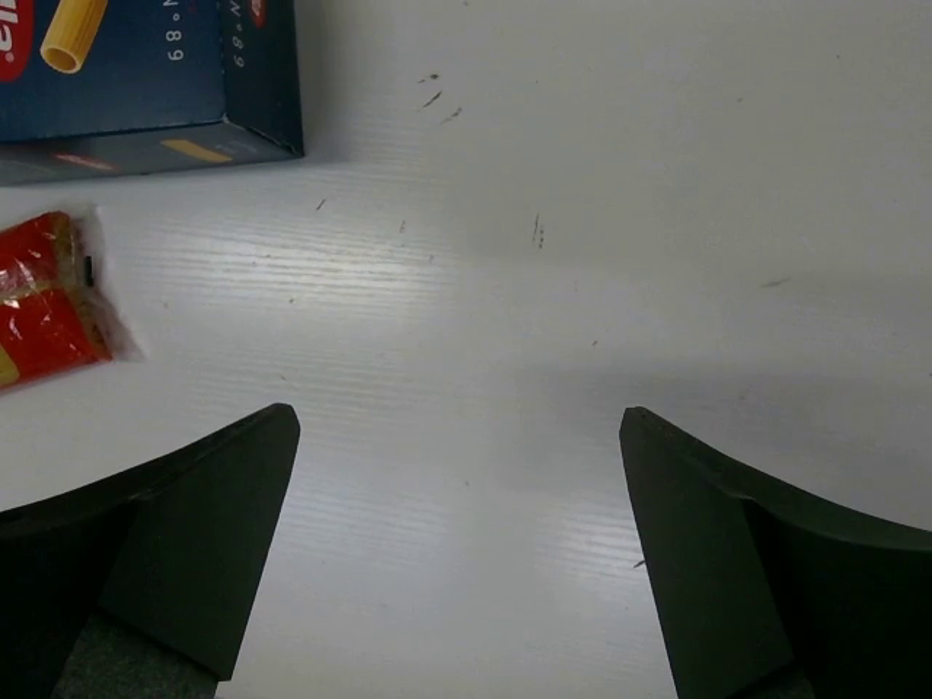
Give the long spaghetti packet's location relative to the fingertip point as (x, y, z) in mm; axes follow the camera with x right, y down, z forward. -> [-223, -32, 155]
